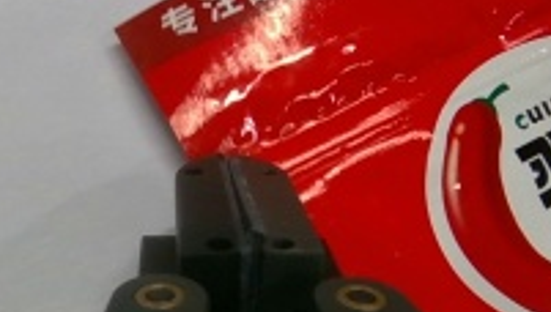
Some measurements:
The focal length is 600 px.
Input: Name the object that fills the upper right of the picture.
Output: A shiny red packet.
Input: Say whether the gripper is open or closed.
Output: It looks closed.
Input: What distance separates the packet @ (483, 110) from the camera (inches)? Just the number.
Output: 7.0
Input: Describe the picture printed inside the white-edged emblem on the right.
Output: It shows a red chili pepper with a green stem.
Input: The spot at (376, 187) and the spot at (31, 247): which of them is farther from the lens?
Output: spot at (376, 187)
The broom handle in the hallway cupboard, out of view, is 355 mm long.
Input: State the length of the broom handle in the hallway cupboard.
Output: The broom handle is 355 mm long.
Input: Which is nearer to the camera, would you say: the spot at (291, 58) or the spot at (17, 203)?
Output: spot at (17, 203)
Input: What's the z-distance of the spot at (291, 288) from the camera (inches)? Just the number.
Output: 3.3
